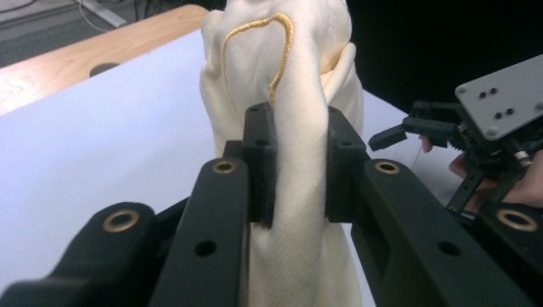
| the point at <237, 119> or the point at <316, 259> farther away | The point at <237, 119> |
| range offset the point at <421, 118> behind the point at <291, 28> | 19.1 centimeters |
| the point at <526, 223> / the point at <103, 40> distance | 51.6 centimeters |
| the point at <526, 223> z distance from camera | 6.1 centimeters |
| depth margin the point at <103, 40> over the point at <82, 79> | 6.1 centimeters |
